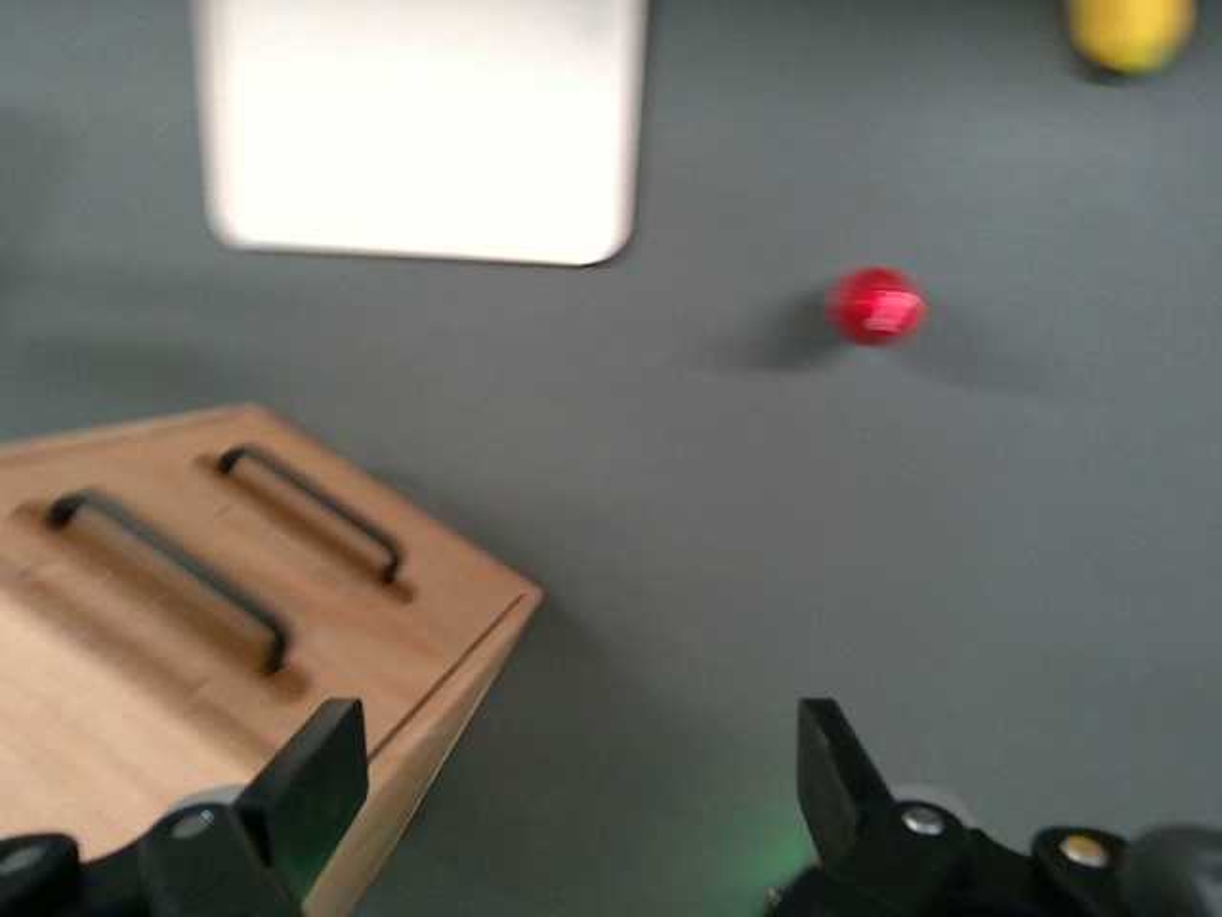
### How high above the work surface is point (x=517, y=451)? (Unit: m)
roughly 0.000 m

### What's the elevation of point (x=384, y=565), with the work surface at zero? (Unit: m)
roughly 0.111 m

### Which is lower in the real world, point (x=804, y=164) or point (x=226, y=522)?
point (x=804, y=164)

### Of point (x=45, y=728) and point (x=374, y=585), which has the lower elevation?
point (x=374, y=585)

